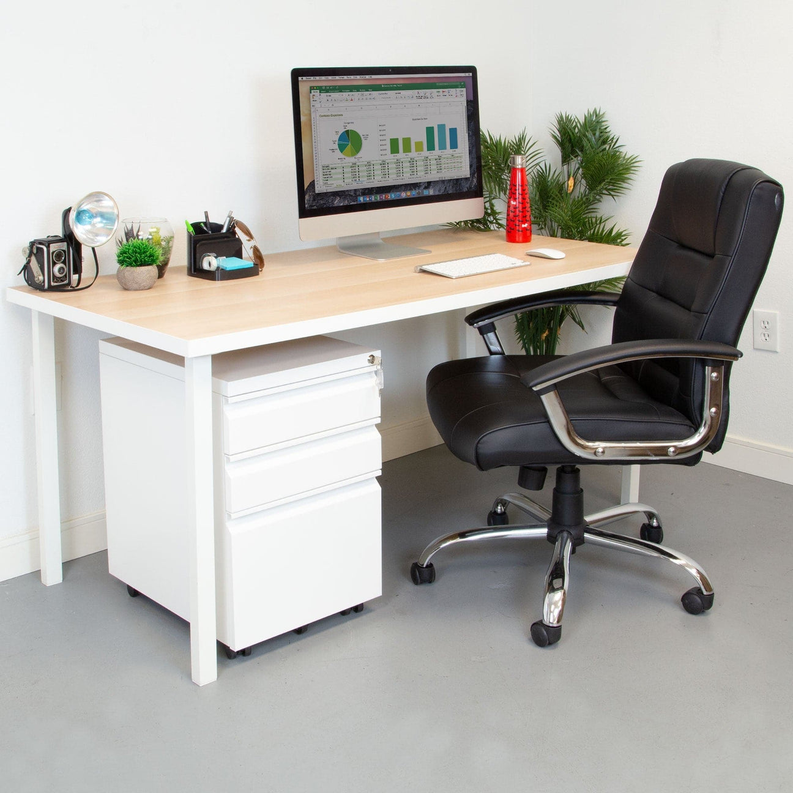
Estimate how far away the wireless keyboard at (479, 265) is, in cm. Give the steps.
Opposite edges: (416, 271), (529, 264)
Physical span ≈ 28.7 cm
Span in the image = √((529 − 416)² + (271 − 264)²) = 113 px
Focal length ≈ 970 px
Distance = focal length × physical span ÷ span in the image = 970 × 28.7 ÷ 113 = 246.4 cm
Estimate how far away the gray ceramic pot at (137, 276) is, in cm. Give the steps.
Opposite edges: (116, 278), (158, 277)
Physical span ≈ 9.5 cm
Span in the image = √((158 − 116)² + (278 − 277)²) = 42 px
Distance = focal length × physical span ÷ span in the image = 970 × 9.5 ÷ 42 = 219.4 cm
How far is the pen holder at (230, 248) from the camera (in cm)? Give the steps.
Opposite edges: (187, 266), (259, 266)
Physical span ≈ 18.0 cm
Span in the image = 259 − 187 = 72 px
Distance = focal length × physical span ÷ span in the image = 970 × 18.0 ÷ 72 = 242.5 cm
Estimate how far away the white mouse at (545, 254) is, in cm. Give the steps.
Opposite edges: (527, 251), (565, 256)
Physical span ≈ 10.6 cm
Span in the image = √((565 − 527)² + (256 − 251)²) = 38 px
Distance = focal length × physical span ÷ span in the image = 970 × 10.6 ÷ 38 = 270.6 cm
